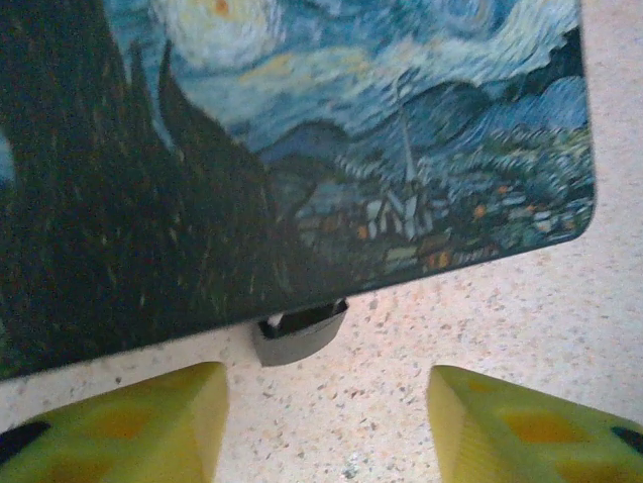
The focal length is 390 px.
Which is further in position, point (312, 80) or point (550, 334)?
point (550, 334)

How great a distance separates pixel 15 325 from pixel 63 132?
0.099 ft

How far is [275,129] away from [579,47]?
0.10 m

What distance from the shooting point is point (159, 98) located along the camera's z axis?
0.07 metres

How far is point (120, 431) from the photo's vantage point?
6.3 centimetres

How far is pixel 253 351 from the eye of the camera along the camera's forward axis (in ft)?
0.50

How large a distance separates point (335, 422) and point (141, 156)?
0.14 meters

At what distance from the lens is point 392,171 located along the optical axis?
88 mm

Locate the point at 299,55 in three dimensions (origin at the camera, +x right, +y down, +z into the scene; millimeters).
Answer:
(-4, -37, 78)

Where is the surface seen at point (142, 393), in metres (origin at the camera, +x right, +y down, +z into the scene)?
(-0.034, 0.029, 0.074)

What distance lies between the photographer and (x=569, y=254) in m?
0.23

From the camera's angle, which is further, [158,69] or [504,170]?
[504,170]

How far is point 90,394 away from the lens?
0.418 ft

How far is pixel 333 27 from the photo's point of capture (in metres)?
0.08

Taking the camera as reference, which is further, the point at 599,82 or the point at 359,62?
the point at 599,82

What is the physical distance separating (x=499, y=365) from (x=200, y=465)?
17.9cm

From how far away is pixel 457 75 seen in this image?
97 mm
